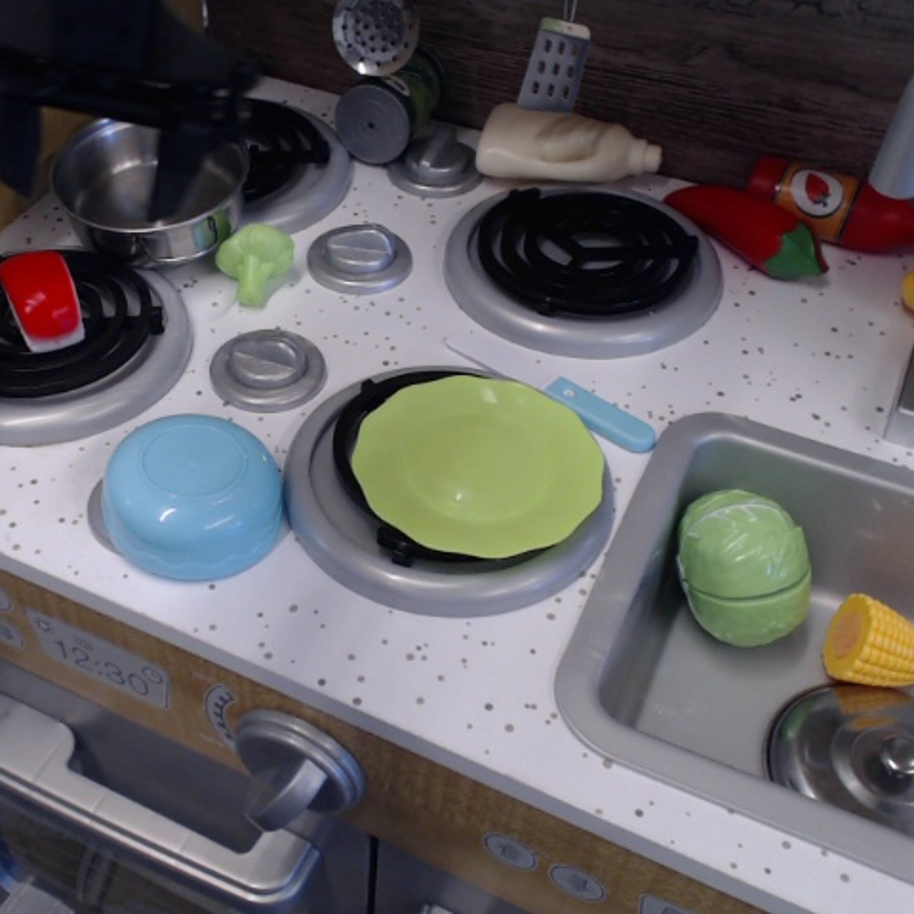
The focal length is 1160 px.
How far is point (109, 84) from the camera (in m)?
0.39
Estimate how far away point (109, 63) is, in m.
0.37
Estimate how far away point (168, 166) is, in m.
0.40
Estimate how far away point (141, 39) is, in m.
0.36
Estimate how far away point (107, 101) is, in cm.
38.8
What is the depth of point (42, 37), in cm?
36.9
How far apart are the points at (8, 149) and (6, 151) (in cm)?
0.1
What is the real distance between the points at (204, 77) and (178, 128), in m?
0.02
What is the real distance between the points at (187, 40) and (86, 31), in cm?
3.9
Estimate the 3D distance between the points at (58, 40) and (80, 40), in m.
0.007
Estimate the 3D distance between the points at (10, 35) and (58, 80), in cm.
2.3
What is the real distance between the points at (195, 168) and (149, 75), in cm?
3.8
